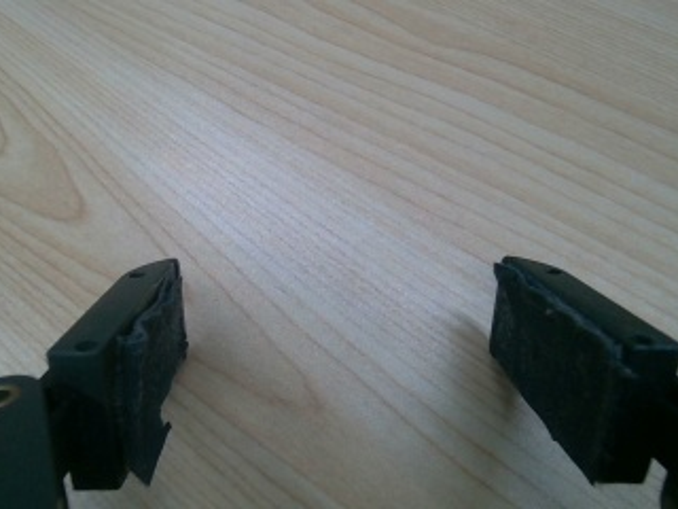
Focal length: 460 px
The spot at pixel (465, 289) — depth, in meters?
approx. 0.118 meters

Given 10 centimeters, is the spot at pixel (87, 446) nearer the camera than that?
yes

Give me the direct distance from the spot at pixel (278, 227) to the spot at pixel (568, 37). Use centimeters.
approx. 13.1 centimeters

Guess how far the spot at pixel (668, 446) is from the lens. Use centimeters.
approx. 6.4 centimeters

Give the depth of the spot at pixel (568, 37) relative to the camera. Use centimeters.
approx. 17.1 centimeters

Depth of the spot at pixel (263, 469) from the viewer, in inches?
approx. 3.6 inches

